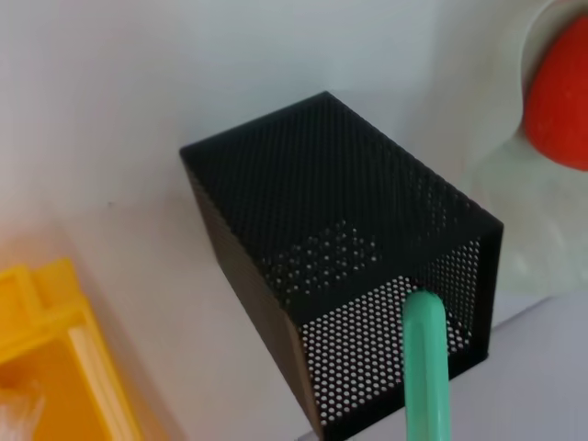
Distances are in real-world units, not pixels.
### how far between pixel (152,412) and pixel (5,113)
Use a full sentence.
The Euclidean distance from pixel (152,412) to pixel (5,113) measures 0.185m.

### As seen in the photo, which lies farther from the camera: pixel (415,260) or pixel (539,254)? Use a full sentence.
Of pixel (415,260) and pixel (539,254), the one farther from the camera is pixel (539,254).

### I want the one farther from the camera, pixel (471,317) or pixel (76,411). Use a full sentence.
Checking pixel (471,317) against pixel (76,411), the farther from the camera turns out to be pixel (76,411).

